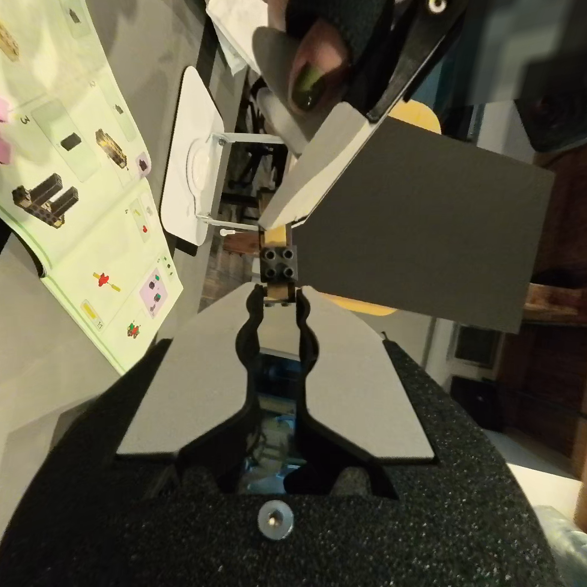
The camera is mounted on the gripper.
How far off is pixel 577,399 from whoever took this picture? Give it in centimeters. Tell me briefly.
Close to 279.7 cm.
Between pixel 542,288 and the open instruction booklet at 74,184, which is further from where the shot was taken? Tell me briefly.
pixel 542,288
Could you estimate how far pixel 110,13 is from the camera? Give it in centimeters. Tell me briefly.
About 27.8 cm from the camera.
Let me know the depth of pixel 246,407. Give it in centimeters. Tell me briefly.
Estimated at 7.0 cm.
